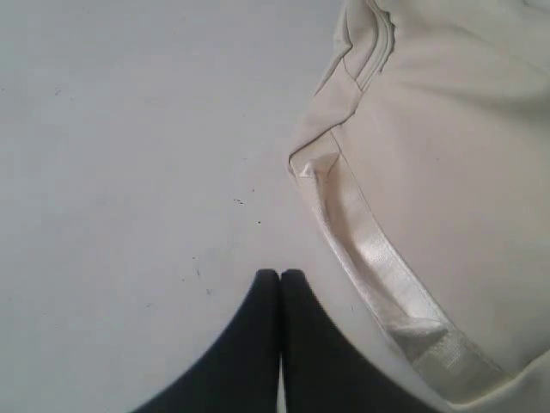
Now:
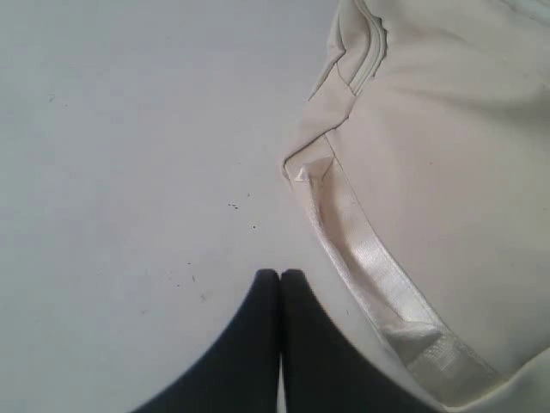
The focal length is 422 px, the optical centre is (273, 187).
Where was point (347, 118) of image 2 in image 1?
[353, 113]
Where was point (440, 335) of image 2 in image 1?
[446, 331]
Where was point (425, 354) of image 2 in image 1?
[431, 351]
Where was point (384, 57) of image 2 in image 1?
[391, 52]
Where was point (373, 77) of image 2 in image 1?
[380, 72]
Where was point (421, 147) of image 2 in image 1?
[428, 143]
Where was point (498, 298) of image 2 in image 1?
[506, 295]
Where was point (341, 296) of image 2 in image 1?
[346, 292]
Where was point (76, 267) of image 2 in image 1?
[82, 260]
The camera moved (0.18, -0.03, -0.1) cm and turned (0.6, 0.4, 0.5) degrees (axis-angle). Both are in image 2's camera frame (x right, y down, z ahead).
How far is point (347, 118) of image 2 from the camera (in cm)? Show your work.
Same point in image 1: (353, 113)
Lens distortion: small
Corrected for the turn = (353, 113) rotated by (-0.6, -0.4, -0.5) degrees = (349, 117)
Shift in x = 349 - 347 = 2 px, too small to triangulate
Depth ≈ 32.7 cm
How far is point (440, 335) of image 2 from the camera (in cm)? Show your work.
Same point in image 1: (446, 331)
Lens distortion: small
Corrected for the turn = (446, 331) rotated by (-0.6, -0.4, -0.5) degrees = (444, 334)
Shift in x = 444 - 440 = 4 px, too small to triangulate
Depth ≈ 20.9 cm
